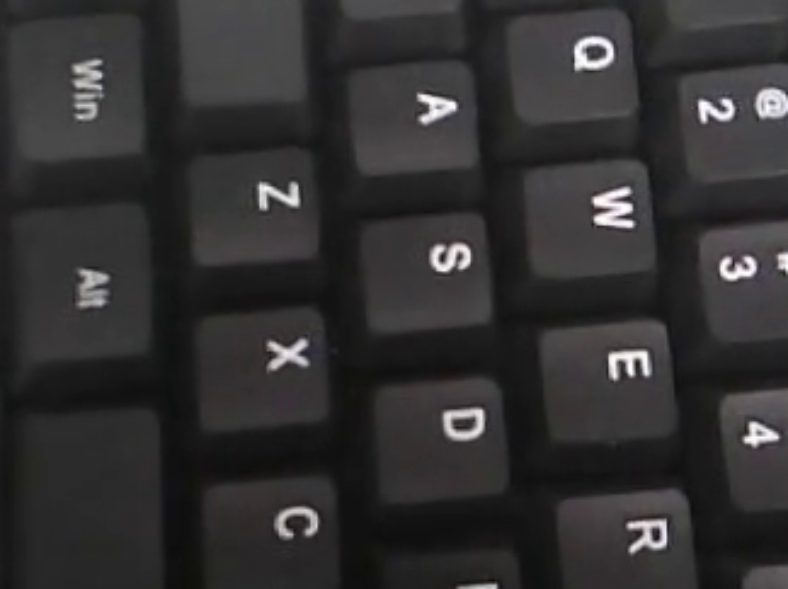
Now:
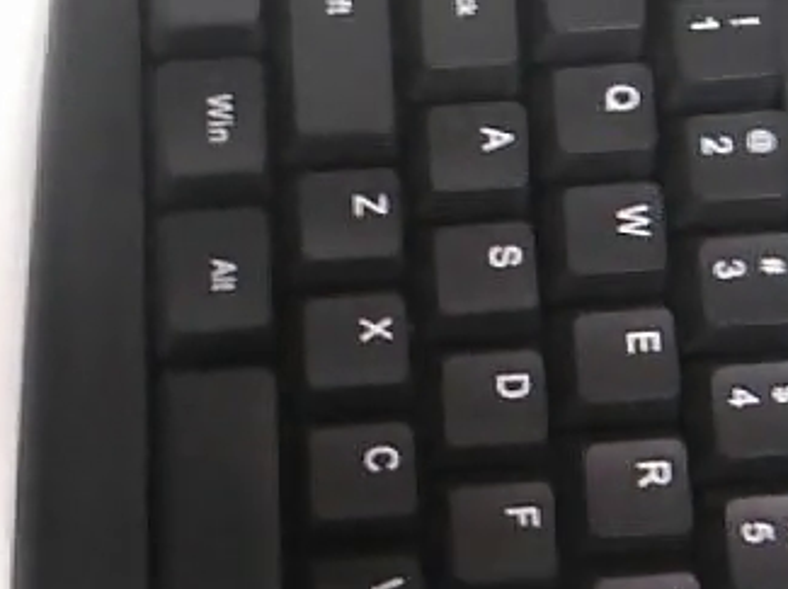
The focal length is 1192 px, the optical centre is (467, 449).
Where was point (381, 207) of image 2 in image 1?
[293, 198]
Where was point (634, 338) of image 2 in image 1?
[616, 359]
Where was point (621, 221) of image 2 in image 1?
[598, 210]
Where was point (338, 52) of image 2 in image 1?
[236, 3]
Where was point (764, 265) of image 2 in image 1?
[782, 262]
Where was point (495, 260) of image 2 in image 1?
[438, 263]
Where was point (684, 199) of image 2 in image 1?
[677, 180]
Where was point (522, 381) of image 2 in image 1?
[475, 418]
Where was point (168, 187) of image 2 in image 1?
[25, 178]
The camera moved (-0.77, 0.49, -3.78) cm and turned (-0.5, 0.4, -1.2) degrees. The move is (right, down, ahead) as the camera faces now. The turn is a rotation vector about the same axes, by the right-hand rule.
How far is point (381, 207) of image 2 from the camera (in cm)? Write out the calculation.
Same point in image 1: (293, 198)
Lens distortion: small
With the camera's turn undone = (293, 198) rotated by (0.5, -0.4, 1.2) degrees = (290, 183)
Disparity in x = 290 - 381 = -91 px
Pixels from centre = 290 - 467 = -177 px
Depth = (focal length * move right - pixels from centre * move ahead) / disparity = (1192 * (-0.77) - (-177) * (-3.78)) / (-91) = (-917.84 - 669.06) / (-91) = -1586.9 / (-91) = 17.4 cm
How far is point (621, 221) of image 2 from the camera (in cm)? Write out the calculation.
Same point in image 1: (598, 210)
Lens distortion: small
With the camera's turn undone = (598, 210) rotated by (0.5, -0.4, 1.2) degrees = (595, 202)
Disparity in x = 595 - 621 = -26 px
Pixels from centre = 595 - 467 = 128 px
Depth = (focal length * move right - pixels from centre * move ahead) / disparity = (1192 * (-0.77) - 128 * (-3.78)) / (-26) = (-917.84 - (-483.84)) / (-26) = -434 / (-26) = 16.7 cm
